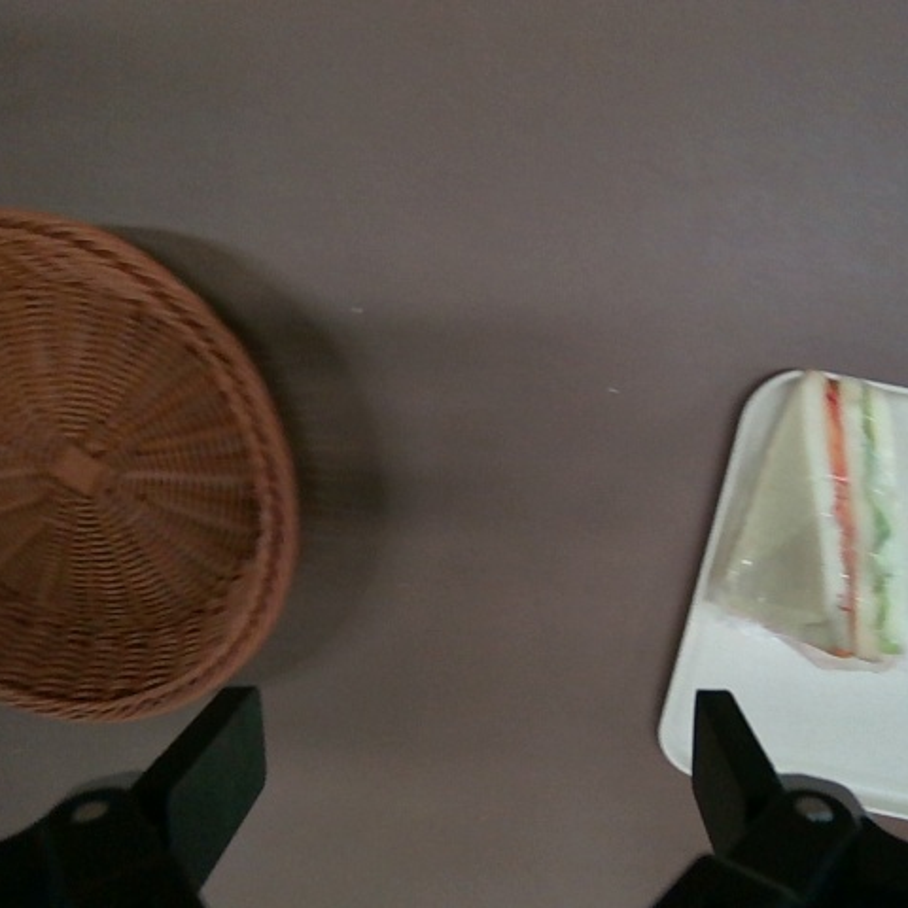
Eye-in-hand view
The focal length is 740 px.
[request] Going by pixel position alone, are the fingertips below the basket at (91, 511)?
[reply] Yes.
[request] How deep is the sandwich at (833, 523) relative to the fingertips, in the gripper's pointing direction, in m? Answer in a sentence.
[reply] The axial distance from the jaws to the sandwich at (833, 523) is 0.189 m.
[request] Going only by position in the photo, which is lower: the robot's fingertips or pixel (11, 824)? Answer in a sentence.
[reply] In the photo, pixel (11, 824) appears lower than the robot's fingertips.
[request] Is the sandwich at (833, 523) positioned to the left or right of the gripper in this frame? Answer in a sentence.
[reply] With respect to the fingers, the sandwich at (833, 523) is located on the right.
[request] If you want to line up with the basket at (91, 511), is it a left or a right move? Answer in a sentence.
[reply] From the hand's current position, the basket at (91, 511) is to the left.
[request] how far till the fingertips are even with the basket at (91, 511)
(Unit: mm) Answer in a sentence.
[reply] In the gripper's forward direction, the gap from the tips to the basket at (91, 511) measures 278 mm.
